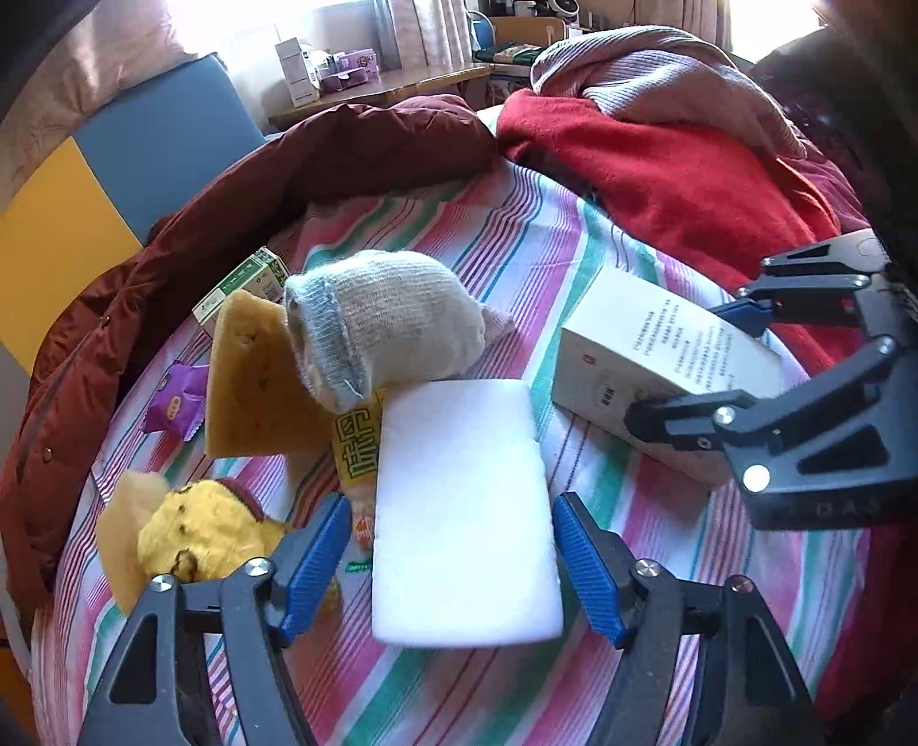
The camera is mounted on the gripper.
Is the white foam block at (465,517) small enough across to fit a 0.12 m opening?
yes
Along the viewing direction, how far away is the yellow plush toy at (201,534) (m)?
~0.087 m
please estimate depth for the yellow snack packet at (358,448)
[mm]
~142 mm
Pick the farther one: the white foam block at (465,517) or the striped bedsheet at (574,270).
the striped bedsheet
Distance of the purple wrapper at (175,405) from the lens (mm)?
~159 mm
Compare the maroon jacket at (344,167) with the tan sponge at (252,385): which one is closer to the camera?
the tan sponge
